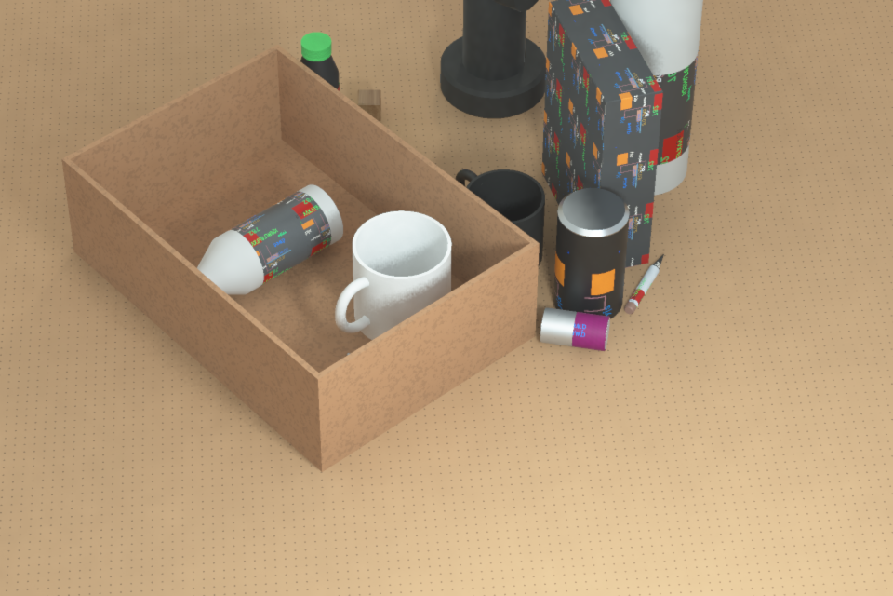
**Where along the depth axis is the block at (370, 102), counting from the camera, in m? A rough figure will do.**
Approximately 2.6 m.

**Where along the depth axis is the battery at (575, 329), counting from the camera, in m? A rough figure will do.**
Approximately 2.4 m.

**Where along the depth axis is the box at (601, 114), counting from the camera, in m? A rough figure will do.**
Approximately 2.3 m.

